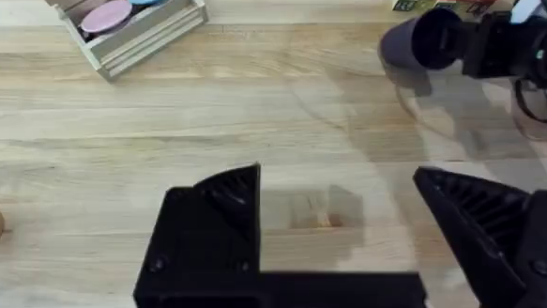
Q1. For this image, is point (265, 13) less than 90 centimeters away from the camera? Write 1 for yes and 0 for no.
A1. 1

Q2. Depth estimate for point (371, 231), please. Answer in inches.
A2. 19.2

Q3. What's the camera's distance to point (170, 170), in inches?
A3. 19.3

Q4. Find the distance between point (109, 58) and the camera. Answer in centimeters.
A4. 50.7

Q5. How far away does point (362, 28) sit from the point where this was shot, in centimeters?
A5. 55.6

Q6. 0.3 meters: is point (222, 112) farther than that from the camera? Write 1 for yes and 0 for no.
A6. 1

